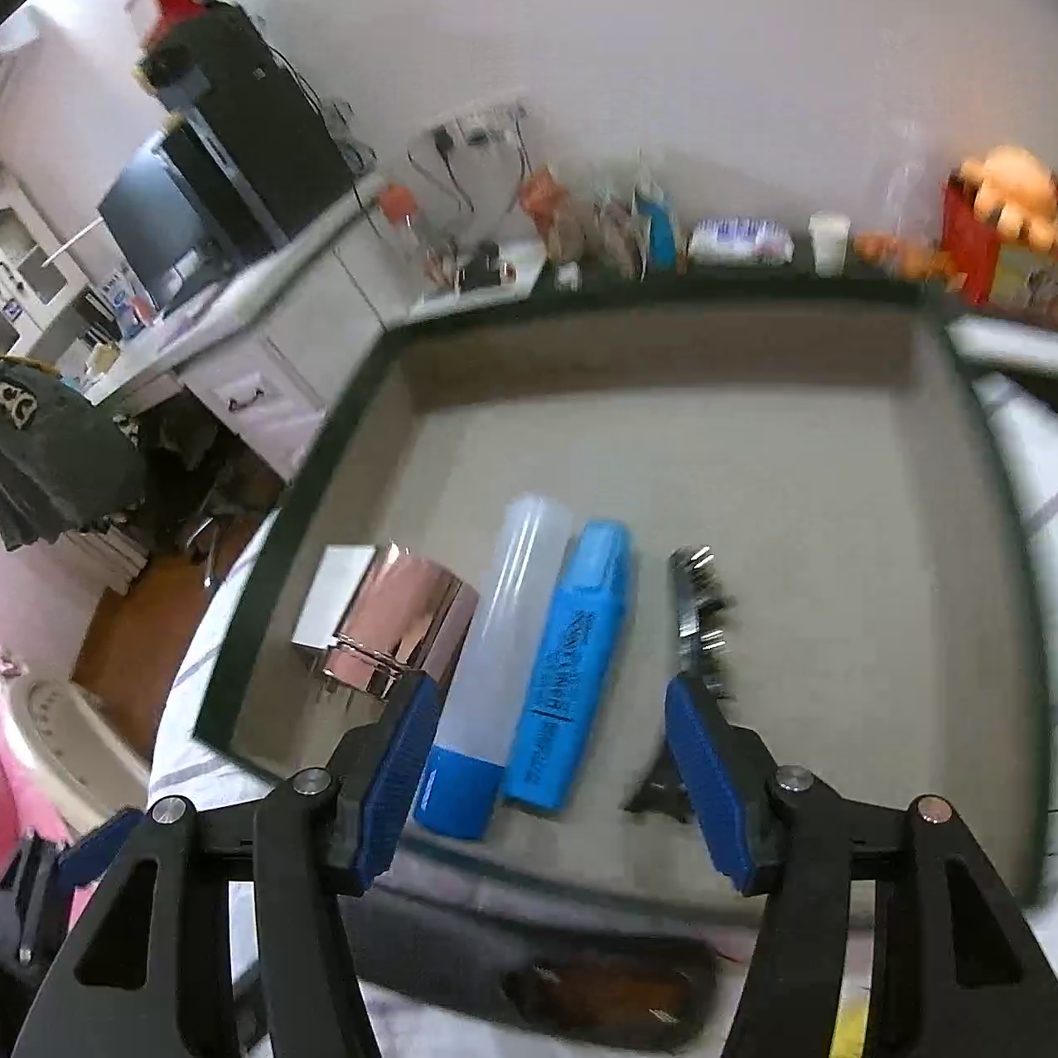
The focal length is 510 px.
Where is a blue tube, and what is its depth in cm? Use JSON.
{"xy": [587, 610], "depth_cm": 17.2}
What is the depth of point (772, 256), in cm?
74.6
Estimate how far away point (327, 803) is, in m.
0.069
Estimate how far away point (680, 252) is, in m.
0.796
